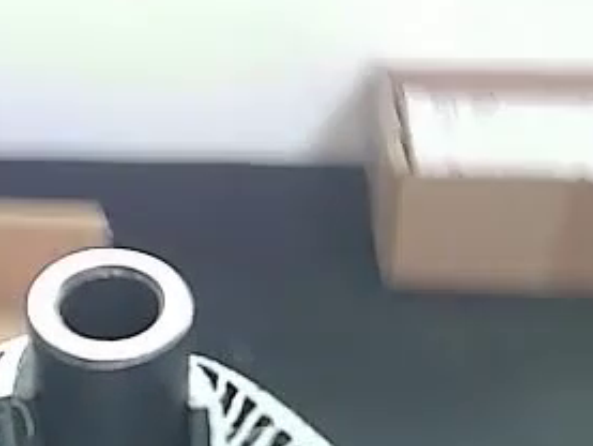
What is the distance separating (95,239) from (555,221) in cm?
17.0

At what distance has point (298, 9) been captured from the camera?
0.452m

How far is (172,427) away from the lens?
0.117 meters

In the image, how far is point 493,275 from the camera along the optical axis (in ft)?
1.284

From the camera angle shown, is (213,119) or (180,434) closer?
(180,434)

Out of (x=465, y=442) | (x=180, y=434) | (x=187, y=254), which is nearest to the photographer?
(x=180, y=434)

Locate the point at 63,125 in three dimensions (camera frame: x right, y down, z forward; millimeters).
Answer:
(-115, -49, 473)

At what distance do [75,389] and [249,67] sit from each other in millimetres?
369

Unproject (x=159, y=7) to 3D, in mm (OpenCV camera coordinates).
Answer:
(-63, -100, 447)

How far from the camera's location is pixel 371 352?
0.359 metres

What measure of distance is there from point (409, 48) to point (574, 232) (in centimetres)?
12.8

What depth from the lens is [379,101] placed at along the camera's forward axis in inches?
17.27

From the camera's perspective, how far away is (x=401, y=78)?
0.471m

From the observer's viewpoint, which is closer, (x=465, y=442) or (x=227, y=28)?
(x=465, y=442)

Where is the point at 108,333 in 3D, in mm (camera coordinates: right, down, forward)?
(-24, 14, 122)

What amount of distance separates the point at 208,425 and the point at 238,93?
0.365 meters

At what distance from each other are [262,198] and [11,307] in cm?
14.3

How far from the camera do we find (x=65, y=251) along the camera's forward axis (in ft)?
1.149

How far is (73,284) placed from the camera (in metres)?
0.115

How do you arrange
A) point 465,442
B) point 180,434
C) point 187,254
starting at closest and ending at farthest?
point 180,434 → point 465,442 → point 187,254

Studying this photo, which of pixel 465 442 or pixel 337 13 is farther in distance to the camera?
pixel 337 13

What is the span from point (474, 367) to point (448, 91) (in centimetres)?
16.2

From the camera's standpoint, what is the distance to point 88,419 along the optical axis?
110 mm
